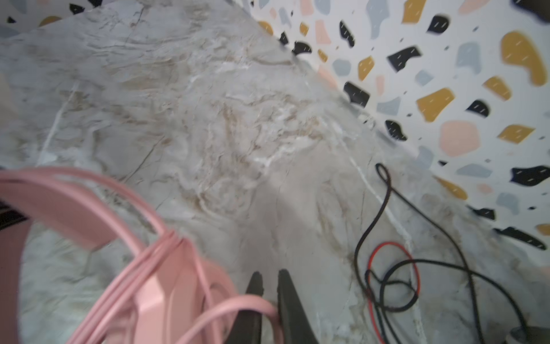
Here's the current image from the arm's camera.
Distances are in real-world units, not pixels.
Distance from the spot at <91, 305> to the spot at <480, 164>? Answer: 55.9 centimeters
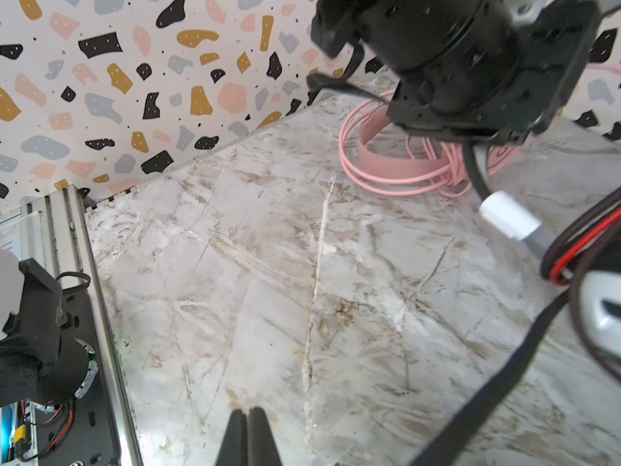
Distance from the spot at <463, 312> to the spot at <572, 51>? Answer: 24.3 centimeters
